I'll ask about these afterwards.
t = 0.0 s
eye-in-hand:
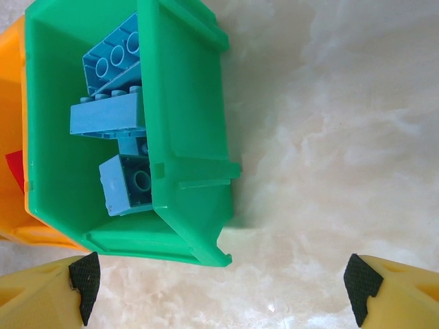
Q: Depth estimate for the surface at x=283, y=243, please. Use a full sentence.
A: The camera depth at the surface at x=283, y=243 is 169 millimetres.
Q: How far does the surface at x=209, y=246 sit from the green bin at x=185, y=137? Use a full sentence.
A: Between the green bin at x=185, y=137 and the surface at x=209, y=246, the distance is 58 millimetres.
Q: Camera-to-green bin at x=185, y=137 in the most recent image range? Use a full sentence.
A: The image puts the green bin at x=185, y=137 in the most recent image at a depth of 134 millimetres.
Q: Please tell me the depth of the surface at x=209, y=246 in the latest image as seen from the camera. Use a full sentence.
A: The image puts the surface at x=209, y=246 in the latest image at a depth of 141 millimetres.
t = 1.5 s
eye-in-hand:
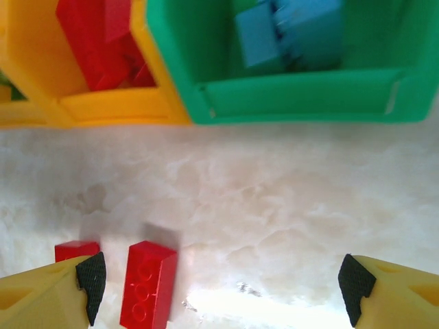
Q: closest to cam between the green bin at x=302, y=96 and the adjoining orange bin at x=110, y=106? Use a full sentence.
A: In this photo, of the green bin at x=302, y=96 and the adjoining orange bin at x=110, y=106, the one closer to the camera is the green bin.
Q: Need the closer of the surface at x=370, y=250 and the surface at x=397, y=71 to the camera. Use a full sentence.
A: Looking at the surface at x=370, y=250 and the surface at x=397, y=71, the camera sits closer to the surface at x=397, y=71.
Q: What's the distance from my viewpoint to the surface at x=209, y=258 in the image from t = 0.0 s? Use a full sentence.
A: By my estimate, the surface at x=209, y=258 in the image from t = 0.0 s is 149 millimetres from the camera.
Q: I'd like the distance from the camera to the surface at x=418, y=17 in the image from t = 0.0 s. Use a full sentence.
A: The camera depth at the surface at x=418, y=17 in the image from t = 0.0 s is 134 millimetres.
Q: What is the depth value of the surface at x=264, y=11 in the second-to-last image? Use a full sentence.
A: Along the camera's viewing axis, the surface at x=264, y=11 in the second-to-last image is 177 millimetres out.
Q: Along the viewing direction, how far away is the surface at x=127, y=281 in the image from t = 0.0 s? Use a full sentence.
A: Looking through the camera, the surface at x=127, y=281 in the image from t = 0.0 s is about 244 millimetres away.
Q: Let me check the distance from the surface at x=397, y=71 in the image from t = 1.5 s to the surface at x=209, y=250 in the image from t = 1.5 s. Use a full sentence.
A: The vector from the surface at x=397, y=71 in the image from t = 1.5 s to the surface at x=209, y=250 in the image from t = 1.5 s has a length of 158 millimetres.
